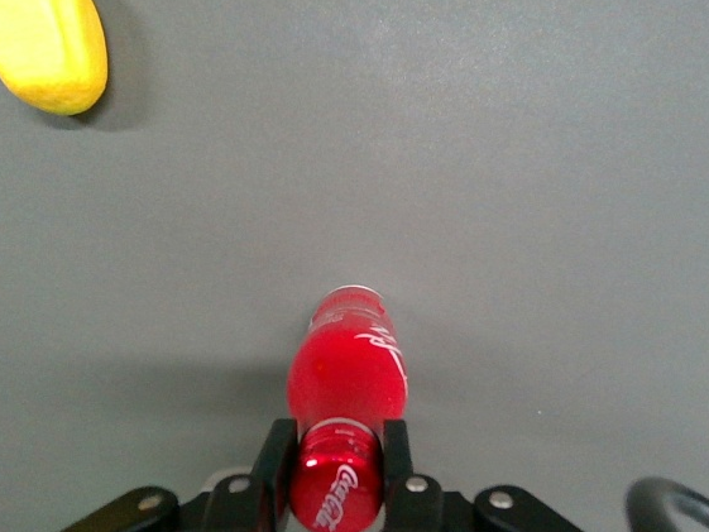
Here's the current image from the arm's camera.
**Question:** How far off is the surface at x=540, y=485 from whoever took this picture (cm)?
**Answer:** About 32.6 centimeters

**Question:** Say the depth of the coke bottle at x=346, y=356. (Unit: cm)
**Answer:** About 18.2 centimeters

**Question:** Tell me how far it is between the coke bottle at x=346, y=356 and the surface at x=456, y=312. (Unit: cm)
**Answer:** About 14.5 centimeters

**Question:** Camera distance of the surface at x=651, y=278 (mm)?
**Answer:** About 307 millimeters

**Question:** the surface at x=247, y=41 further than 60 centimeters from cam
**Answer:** No

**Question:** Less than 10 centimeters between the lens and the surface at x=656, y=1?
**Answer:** No

